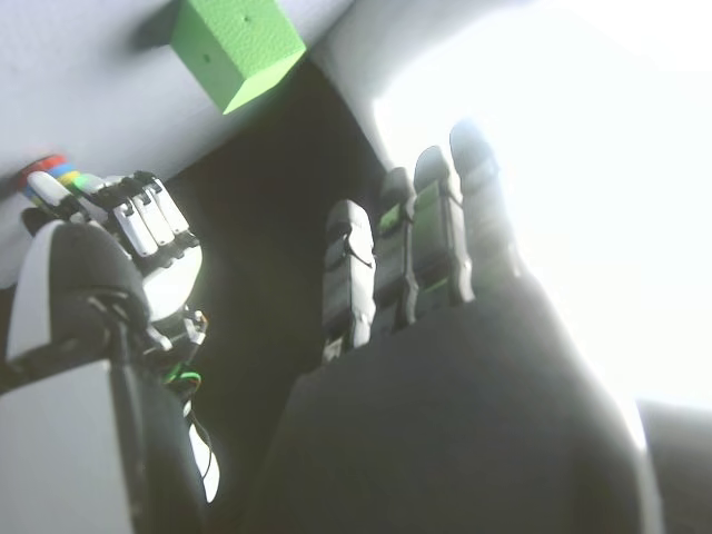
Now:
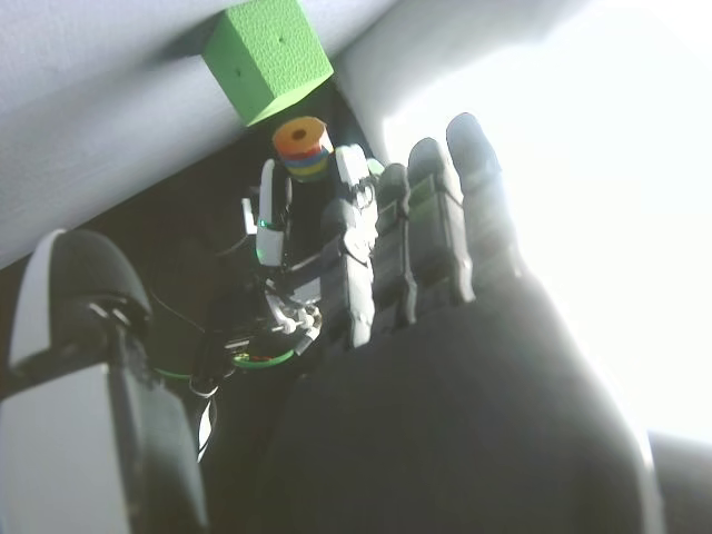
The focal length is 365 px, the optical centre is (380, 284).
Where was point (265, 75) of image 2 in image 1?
[232, 56]
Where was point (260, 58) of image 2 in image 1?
[226, 39]
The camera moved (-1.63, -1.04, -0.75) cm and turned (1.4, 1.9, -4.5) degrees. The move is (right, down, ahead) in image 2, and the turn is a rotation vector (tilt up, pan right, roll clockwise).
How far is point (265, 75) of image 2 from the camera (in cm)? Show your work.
In image 1: (232, 56)
Lens distortion: small
Corrected for the turn = (232, 56) rotated by (-1.4, -1.9, 4.5) degrees = (238, 54)
Shift in x = 238 − 265 = -27 px
Pixels from centre = 238 − 380 = -142 px
Depth = (focal length × move right − pixels from centre × move ahead) ÷ shift = (365 × (-1.63) − (-142) × (-0.75)) ÷ (-27) = (-594.95 − 106.5) ÷ (-27) = -701.45 ÷ (-27) = 26.0 cm
